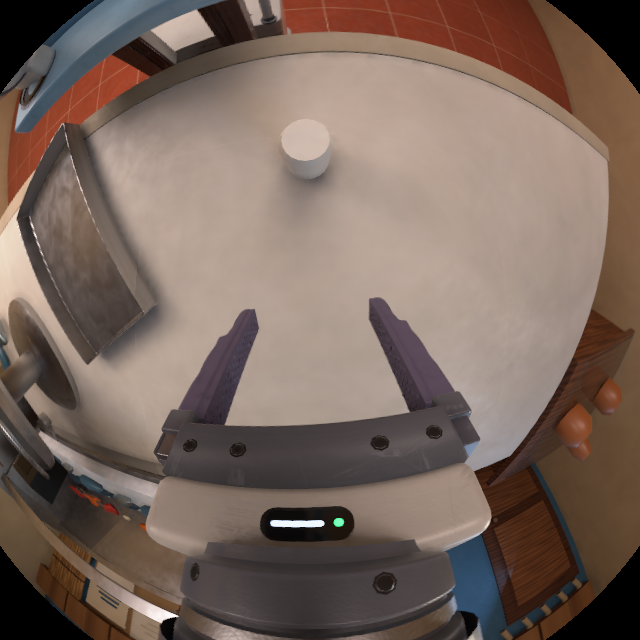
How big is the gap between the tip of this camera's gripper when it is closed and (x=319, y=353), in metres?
0.35

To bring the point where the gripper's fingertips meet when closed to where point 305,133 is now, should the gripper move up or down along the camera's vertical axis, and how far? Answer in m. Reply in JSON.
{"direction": "up", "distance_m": 0.211}

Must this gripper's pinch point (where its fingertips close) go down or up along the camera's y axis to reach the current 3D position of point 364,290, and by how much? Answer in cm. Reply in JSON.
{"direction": "up", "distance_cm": 5.2}

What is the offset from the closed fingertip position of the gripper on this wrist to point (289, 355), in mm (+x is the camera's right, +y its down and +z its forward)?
(-61, 82, 339)

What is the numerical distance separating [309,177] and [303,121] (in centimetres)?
12.4

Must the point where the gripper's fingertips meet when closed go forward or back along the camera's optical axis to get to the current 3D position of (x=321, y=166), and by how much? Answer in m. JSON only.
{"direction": "forward", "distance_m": 0.094}

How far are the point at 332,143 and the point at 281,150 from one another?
0.204 feet

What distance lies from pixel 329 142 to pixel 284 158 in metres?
0.06

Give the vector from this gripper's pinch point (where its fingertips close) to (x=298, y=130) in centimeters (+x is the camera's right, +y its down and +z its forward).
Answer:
(-2.0, -21.5, 4.3)

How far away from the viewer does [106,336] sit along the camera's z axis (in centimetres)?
46.9

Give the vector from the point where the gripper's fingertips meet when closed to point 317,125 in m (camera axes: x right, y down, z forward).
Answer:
(0.002, -0.221, 0.040)

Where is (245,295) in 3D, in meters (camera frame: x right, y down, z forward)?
(-0.144, -0.047, 0.440)

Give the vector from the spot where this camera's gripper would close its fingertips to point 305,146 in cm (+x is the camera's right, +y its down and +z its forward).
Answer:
(-1.1, -19.6, 5.3)

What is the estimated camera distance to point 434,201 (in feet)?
1.19

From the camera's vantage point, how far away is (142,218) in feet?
1.16

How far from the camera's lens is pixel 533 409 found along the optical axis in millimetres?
712

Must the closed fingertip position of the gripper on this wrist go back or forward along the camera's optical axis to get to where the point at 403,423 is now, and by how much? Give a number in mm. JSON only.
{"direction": "back", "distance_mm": 111}

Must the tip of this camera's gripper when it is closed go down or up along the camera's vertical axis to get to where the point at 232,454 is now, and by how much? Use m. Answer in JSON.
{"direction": "down", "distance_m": 0.040}

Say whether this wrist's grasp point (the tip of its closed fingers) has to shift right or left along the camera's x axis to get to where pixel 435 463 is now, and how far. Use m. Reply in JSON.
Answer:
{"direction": "right", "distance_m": 0.033}

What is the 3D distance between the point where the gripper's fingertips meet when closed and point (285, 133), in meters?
0.22
